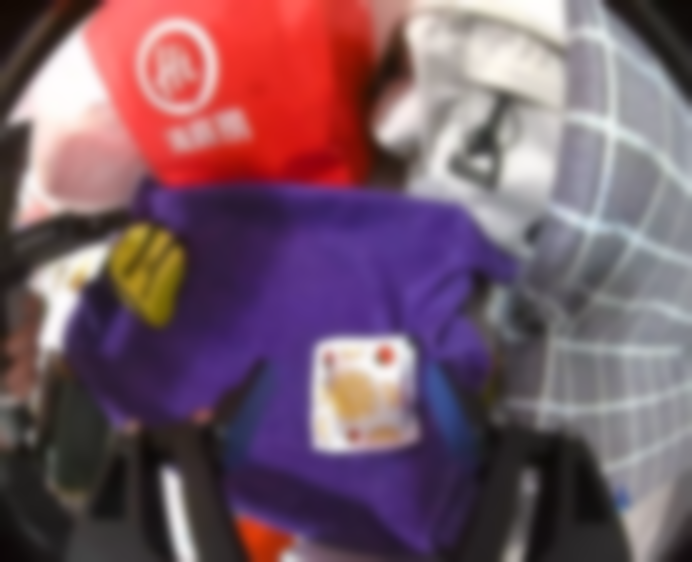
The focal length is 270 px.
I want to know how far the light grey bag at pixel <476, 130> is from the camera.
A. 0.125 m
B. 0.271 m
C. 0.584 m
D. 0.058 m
A
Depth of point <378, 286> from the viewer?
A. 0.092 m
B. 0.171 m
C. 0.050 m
B
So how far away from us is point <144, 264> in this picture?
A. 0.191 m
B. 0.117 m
A
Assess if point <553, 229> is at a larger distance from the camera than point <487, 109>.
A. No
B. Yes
A
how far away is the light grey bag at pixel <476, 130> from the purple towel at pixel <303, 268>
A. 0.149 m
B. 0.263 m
A
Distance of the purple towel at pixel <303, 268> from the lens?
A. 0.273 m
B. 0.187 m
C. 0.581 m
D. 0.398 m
B
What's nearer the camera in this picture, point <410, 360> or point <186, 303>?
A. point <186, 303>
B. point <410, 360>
B
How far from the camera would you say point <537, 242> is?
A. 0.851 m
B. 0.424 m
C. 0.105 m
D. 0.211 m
C
